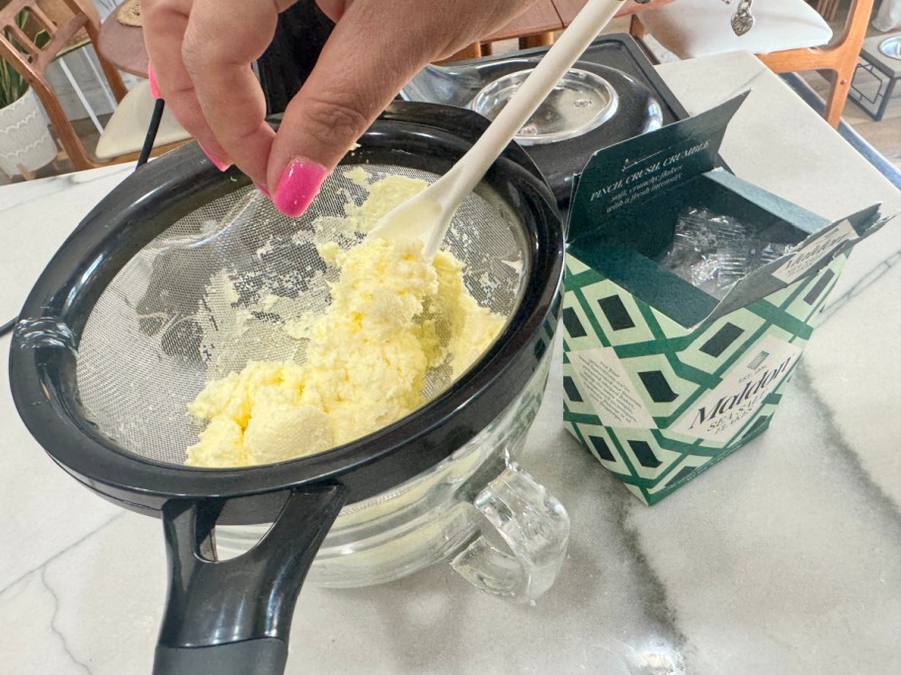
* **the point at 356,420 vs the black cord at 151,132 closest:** the point at 356,420
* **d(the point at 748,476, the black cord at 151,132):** 32 centimetres
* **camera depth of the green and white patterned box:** 34 centimetres
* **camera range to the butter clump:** 39 centimetres
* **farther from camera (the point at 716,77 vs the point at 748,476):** the point at 716,77
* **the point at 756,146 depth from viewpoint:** 55 centimetres
